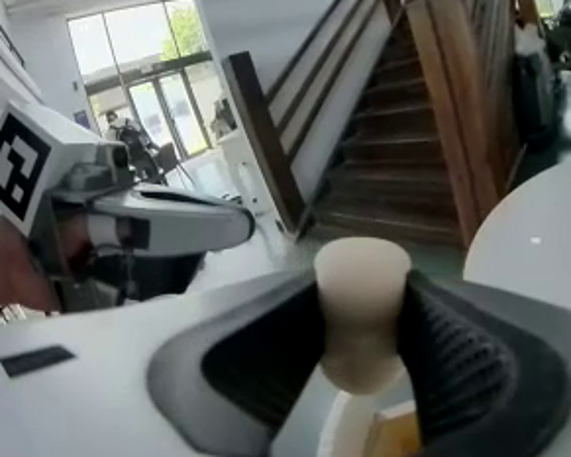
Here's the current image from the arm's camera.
Locate the small cream peg with one point.
Answer:
(362, 293)
